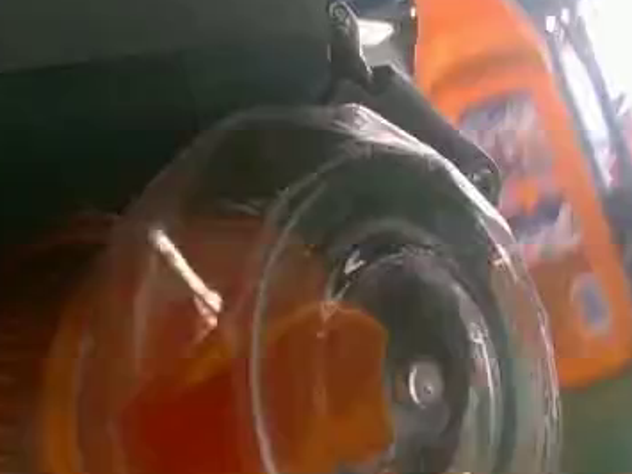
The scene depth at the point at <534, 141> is 44 cm.
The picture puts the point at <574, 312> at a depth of 43 cm.
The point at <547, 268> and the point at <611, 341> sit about 6 cm from each other.
